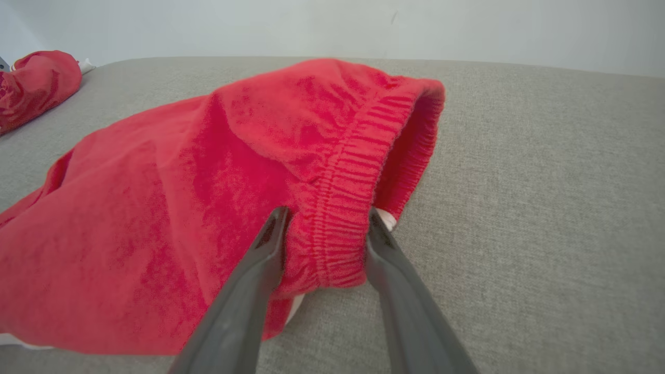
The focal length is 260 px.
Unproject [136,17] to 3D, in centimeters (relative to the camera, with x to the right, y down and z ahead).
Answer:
(-45.3, -43.9, 55.8)

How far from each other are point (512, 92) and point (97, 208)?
0.287 meters

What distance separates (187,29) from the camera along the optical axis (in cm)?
53.8

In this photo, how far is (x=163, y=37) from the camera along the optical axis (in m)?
0.573

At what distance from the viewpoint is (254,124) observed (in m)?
0.110

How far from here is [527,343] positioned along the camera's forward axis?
0.312ft

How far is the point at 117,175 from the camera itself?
13.0 cm

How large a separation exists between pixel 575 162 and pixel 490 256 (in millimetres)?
88

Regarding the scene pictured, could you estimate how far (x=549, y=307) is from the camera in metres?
0.101

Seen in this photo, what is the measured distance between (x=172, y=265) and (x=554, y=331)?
167 mm

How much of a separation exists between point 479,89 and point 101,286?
0.924 ft

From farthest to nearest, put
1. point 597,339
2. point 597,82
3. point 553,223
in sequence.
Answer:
point 597,82 → point 553,223 → point 597,339

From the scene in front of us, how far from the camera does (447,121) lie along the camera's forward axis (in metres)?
0.180

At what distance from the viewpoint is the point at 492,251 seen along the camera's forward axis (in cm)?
11.7

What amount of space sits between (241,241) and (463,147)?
0.142 metres

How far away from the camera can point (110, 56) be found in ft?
2.213

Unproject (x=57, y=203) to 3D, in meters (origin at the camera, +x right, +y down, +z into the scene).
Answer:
(-0.146, -0.002, 0.128)

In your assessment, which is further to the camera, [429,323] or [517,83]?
[517,83]

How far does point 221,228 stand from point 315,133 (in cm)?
5.9

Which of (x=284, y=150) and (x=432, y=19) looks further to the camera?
(x=432, y=19)

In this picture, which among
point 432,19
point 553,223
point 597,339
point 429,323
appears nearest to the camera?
point 429,323

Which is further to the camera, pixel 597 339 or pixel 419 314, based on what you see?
pixel 597 339

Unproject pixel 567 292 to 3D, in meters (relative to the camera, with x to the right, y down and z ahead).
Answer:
(0.097, 0.035, 0.102)
